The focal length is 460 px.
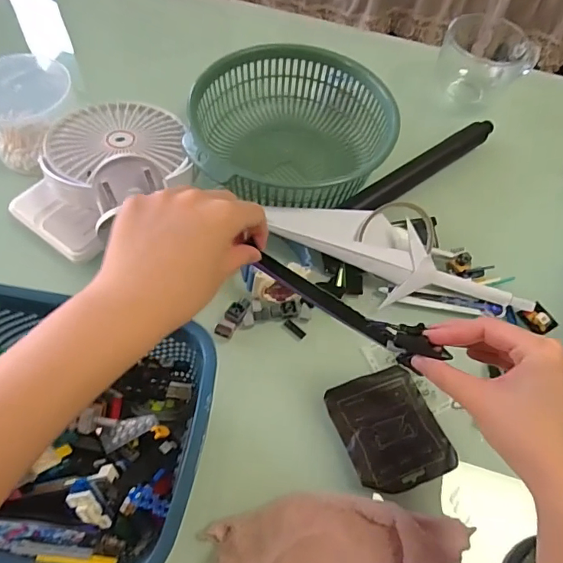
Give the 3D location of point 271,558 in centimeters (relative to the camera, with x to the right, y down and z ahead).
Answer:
(-0.8, 20.7, 34.7)

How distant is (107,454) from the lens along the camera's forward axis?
0.340m

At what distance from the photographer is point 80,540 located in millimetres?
294

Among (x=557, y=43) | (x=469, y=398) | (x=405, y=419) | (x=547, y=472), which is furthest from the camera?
(x=557, y=43)

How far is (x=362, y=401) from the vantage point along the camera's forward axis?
0.416 meters

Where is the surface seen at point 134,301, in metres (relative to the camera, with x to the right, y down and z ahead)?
(-0.077, 0.010, 0.243)

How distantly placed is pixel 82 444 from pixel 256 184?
0.287m

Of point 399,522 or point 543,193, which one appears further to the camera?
point 543,193

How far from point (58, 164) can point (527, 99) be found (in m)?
0.593

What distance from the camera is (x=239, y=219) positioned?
0.275m

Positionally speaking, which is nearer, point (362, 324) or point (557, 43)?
point (362, 324)

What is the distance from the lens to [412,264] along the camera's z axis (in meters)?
0.470

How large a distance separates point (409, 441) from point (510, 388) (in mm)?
138

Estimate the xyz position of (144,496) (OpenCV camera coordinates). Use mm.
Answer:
(-86, 135, 292)

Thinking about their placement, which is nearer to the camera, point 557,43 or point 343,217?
point 343,217

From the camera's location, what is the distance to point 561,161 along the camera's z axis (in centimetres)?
62.0

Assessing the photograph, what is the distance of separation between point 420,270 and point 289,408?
0.191 metres

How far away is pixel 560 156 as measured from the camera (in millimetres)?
619

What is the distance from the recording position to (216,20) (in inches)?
99.07

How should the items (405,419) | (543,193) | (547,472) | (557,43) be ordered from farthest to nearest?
(557,43)
(543,193)
(405,419)
(547,472)

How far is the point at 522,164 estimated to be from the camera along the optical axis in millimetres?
654

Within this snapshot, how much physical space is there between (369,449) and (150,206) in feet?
0.878

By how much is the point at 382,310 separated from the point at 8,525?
1.158 ft
